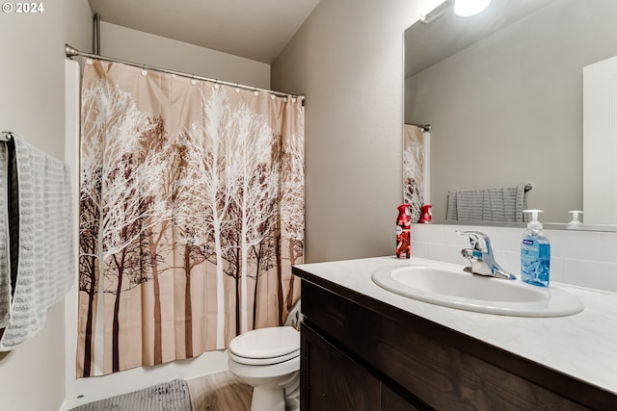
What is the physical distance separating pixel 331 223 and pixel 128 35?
6.89 feet

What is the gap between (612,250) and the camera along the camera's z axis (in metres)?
0.73

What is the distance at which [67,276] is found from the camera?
127 centimetres

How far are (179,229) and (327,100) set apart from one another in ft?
3.96

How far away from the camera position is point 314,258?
77.9 inches

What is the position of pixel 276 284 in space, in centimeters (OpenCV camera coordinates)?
(-23, 56, 202)

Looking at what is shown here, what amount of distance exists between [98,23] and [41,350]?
2.11 meters

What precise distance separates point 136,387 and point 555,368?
6.71 ft

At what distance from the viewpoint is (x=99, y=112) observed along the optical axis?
61.3 inches

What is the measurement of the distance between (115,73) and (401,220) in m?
1.70

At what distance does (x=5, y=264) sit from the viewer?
0.80m

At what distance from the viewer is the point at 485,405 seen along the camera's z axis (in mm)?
472

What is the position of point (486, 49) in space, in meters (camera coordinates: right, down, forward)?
(0.63, -0.55, 1.02)

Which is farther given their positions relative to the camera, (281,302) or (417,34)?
(281,302)

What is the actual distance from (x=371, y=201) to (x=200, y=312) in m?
1.26

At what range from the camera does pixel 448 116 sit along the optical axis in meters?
1.15

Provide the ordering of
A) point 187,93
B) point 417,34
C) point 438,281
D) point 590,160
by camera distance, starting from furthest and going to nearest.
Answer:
point 187,93 > point 417,34 > point 438,281 > point 590,160

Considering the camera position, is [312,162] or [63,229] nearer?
[63,229]

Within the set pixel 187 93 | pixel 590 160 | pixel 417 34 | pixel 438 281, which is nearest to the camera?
pixel 590 160

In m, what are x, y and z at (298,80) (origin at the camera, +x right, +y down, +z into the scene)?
(-0.08, -0.95, 2.18)

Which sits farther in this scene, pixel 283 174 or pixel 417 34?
pixel 283 174

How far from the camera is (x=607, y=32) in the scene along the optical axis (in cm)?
76

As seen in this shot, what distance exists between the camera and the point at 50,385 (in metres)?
1.31
